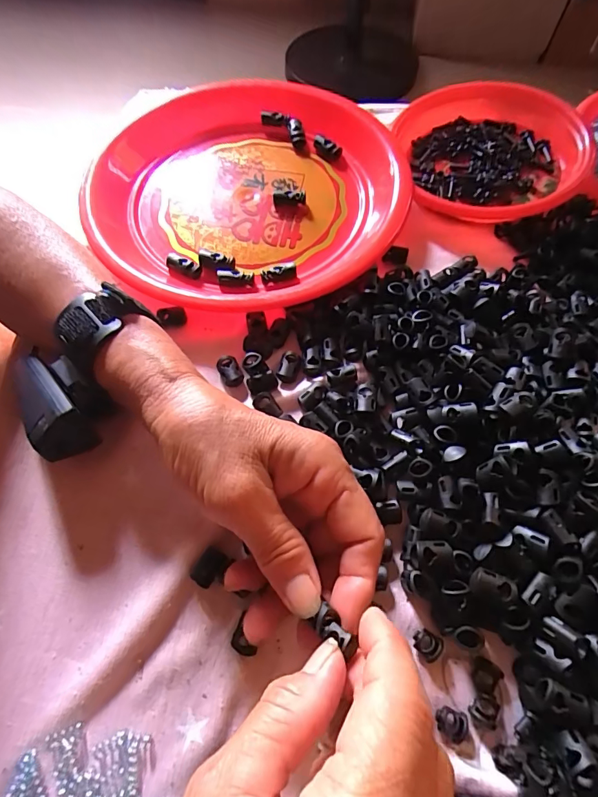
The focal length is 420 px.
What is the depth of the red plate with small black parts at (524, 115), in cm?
36.7
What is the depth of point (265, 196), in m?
0.34
